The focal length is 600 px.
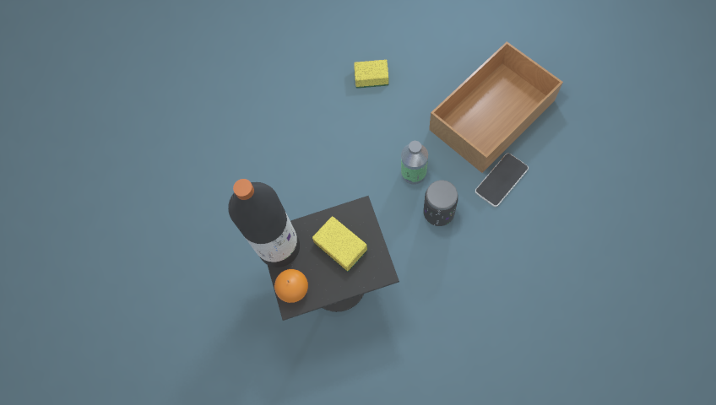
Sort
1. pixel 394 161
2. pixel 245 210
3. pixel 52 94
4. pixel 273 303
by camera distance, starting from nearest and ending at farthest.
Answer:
pixel 245 210, pixel 273 303, pixel 394 161, pixel 52 94

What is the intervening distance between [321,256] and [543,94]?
78.3 centimetres

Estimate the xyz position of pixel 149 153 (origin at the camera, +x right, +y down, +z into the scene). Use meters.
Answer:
(-0.557, -0.130, 1.615)

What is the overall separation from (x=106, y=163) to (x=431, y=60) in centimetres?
92.1

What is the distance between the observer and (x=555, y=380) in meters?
1.34

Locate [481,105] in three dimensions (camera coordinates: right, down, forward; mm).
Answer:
(328, -259, 1603)

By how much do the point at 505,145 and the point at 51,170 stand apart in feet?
3.92

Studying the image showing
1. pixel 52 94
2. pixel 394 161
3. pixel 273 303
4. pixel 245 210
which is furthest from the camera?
pixel 52 94

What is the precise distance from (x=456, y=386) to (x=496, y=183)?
502mm

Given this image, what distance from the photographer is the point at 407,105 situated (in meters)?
1.62

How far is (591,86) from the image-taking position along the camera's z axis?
5.269 feet

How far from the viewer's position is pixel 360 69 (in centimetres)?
162.3

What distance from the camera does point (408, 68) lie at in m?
1.66

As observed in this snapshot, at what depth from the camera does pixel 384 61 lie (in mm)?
1629

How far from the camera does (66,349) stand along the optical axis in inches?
56.40

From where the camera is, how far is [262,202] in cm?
99.3

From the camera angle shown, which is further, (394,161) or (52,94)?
(52,94)

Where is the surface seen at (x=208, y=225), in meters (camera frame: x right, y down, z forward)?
(-0.377, 0.059, 1.527)

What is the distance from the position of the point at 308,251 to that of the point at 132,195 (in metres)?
0.60

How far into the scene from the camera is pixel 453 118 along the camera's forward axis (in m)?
1.59

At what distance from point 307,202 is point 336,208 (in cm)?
27.6

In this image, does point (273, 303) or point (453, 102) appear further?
point (453, 102)
